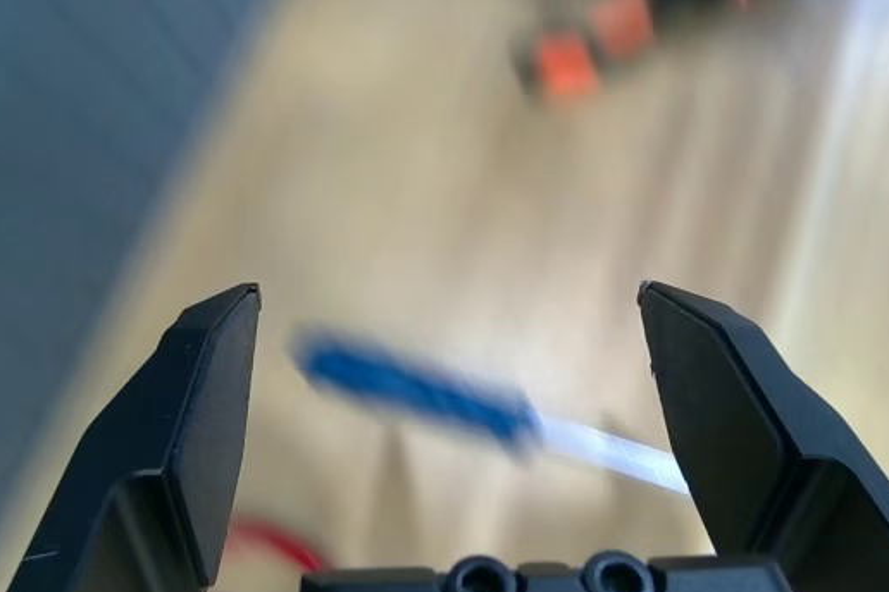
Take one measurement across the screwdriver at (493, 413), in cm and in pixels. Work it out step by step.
True size ≈ 1.9 cm
Endpoints: (486, 436), (503, 387)
Size in pixels = √((503 − 486)² + (436 − 387)²) = 52 px
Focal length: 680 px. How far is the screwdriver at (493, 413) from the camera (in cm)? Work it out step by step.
Depth = focal length × true size / size in pixels = 680 × 1.9 / 52 = 24.8 cm
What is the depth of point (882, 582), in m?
0.074
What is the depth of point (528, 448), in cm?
24.1
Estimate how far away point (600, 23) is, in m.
0.282
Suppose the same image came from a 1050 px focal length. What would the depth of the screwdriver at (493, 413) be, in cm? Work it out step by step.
Depth = focal length × true size / size in pixels = 1050 × 1.9 / 52 = 38.4 cm
